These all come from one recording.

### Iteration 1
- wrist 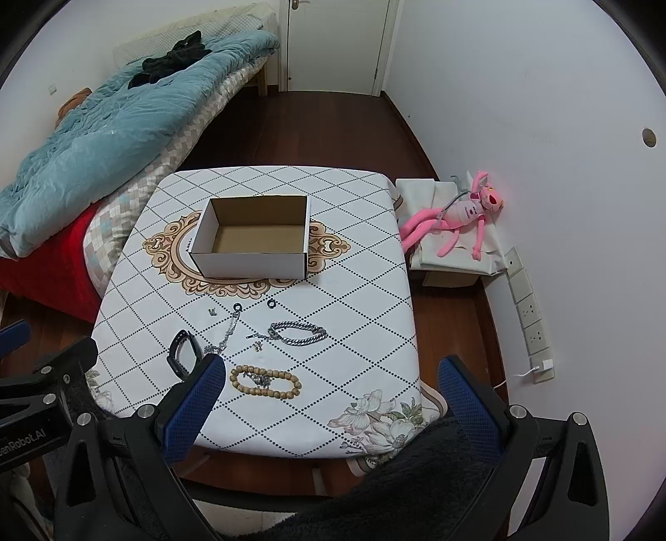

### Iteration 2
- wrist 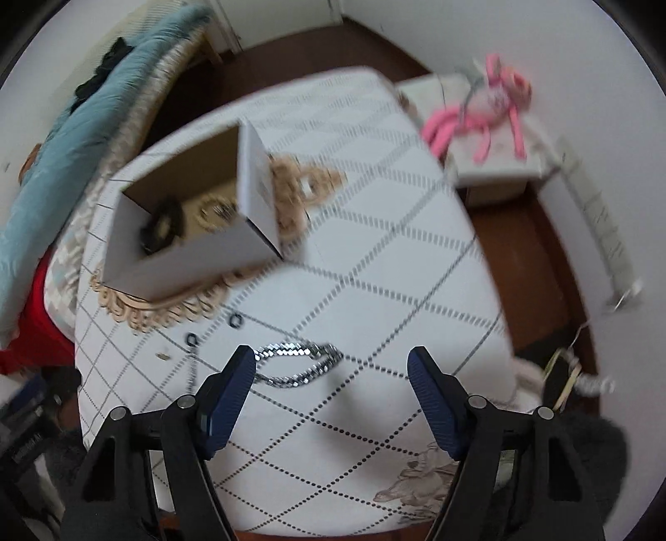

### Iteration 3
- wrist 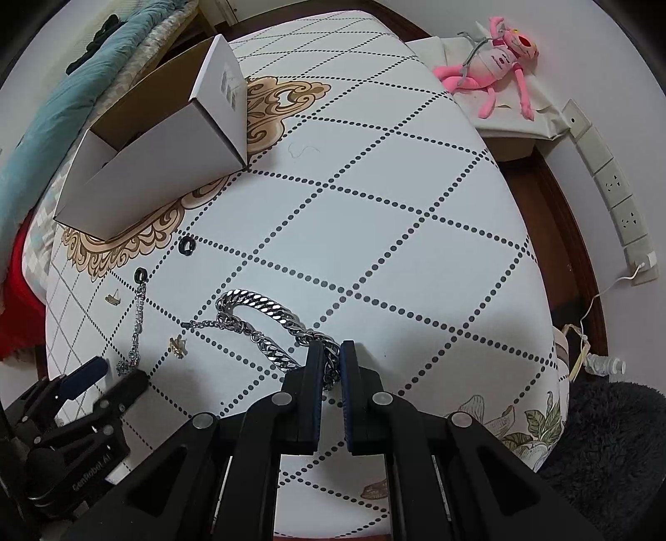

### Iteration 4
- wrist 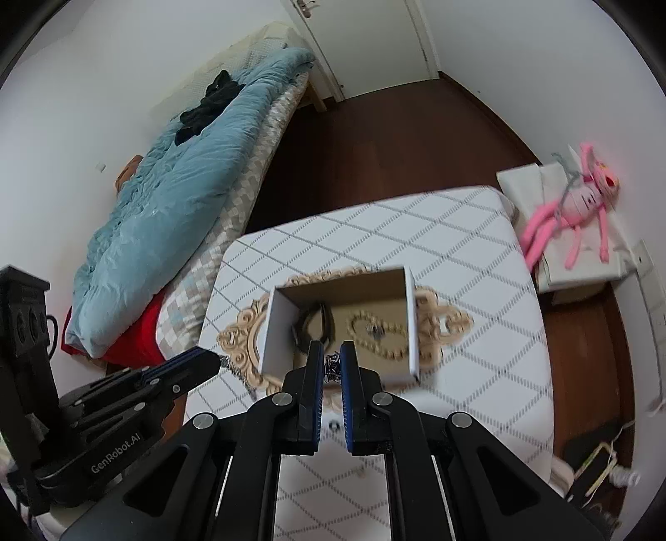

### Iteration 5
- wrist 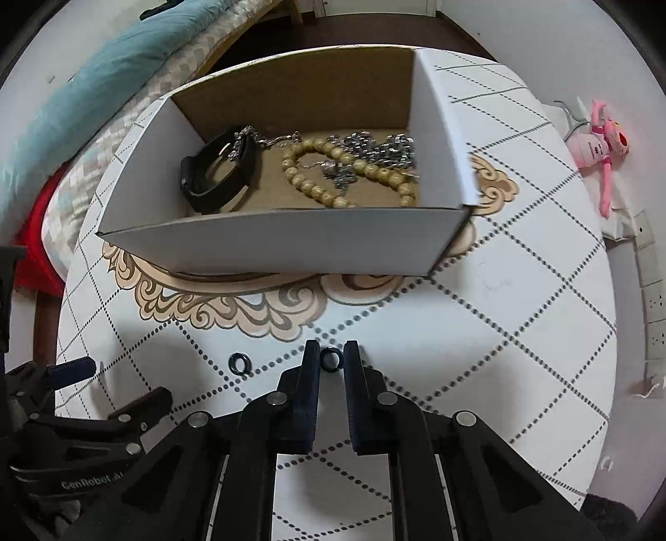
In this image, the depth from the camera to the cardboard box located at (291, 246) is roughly 10cm.
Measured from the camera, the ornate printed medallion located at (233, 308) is 15cm away.
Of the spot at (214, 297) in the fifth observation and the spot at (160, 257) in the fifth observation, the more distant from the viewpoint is the spot at (214, 297) in the fifth observation.
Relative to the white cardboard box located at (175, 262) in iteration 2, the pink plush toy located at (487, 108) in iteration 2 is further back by 28cm.
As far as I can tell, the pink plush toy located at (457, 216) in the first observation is 81cm from the camera.
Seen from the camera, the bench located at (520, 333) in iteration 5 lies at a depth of 12cm.
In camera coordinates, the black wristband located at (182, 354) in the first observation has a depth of 33cm.
